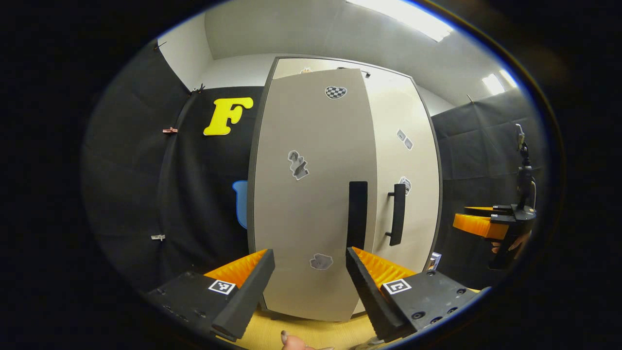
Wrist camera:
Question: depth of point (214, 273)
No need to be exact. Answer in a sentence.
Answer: From the viewpoint of this photo, point (214, 273) is 8 centimeters away.

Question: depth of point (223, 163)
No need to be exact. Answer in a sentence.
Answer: From the viewpoint of this photo, point (223, 163) is 74 centimeters away.

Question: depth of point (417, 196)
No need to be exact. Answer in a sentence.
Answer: From the viewpoint of this photo, point (417, 196) is 34 centimeters away.

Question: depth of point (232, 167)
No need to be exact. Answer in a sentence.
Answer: From the viewpoint of this photo, point (232, 167) is 75 centimeters away.

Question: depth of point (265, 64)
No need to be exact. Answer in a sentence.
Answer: From the viewpoint of this photo, point (265, 64) is 92 centimeters away.

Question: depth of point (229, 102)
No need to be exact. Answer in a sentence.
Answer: From the viewpoint of this photo, point (229, 102) is 77 centimeters away.

